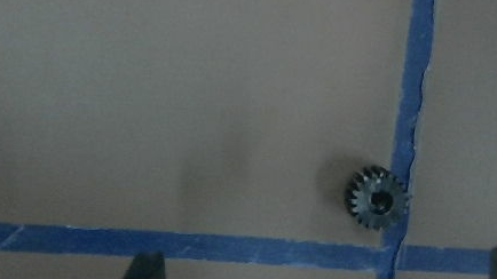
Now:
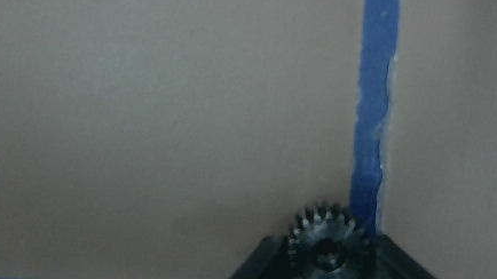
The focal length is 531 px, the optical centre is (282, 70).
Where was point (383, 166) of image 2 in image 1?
[415, 147]
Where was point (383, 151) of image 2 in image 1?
[416, 136]
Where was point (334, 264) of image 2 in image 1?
[383, 210]
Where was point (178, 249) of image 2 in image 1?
[261, 205]
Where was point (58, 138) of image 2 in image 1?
[177, 117]
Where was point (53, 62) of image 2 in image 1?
[177, 58]
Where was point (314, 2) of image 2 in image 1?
[373, 25]
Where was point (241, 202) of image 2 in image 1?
[311, 171]
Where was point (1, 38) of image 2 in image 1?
[139, 38]
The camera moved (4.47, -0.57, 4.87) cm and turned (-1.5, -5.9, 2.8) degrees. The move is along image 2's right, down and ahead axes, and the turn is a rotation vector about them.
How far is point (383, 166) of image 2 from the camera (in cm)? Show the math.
Match in image 1: (415, 147)
Lens distortion: small
Without the rotation = (415, 147) rotated by (1.5, 5.9, -2.8) degrees = (478, 127)
Disparity in x = 478 - 383 = 95 px
Pixels from centre = 478 - 282 = 196 px
Depth = (focal length × move right - pixels from centre × move ahead) / disparity = (531 × 4.47 - 196 × 4.87) / 95 = (2373.57 - 954.52) / 95 = 1419.05 / 95 = 14.9 cm
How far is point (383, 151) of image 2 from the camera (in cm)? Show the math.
Match in image 1: (416, 136)
Lens distortion: small
Without the rotation = (416, 136) rotated by (1.5, 5.9, -2.8) degrees = (478, 116)
Disparity in x = 478 - 383 = 95 px
Pixels from centre = 478 - 282 = 196 px
Depth = (focal length × move right - pixels from centre × move ahead) / disparity = (531 × 4.47 - 196 × 4.87) / 95 = (2373.57 - 954.52) / 95 = 1419.05 / 95 = 14.9 cm
